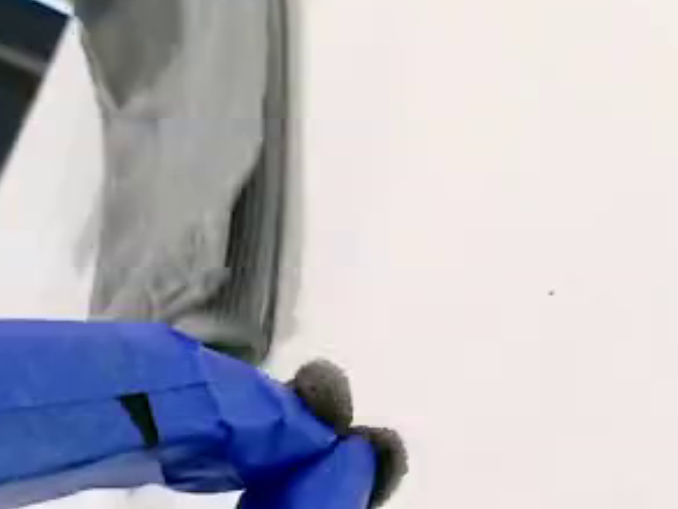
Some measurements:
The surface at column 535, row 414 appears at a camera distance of 170 mm.
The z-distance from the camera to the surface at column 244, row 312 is 285 mm.
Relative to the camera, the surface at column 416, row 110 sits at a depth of 248 mm.
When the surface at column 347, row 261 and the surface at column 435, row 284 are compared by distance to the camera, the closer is the surface at column 435, row 284.
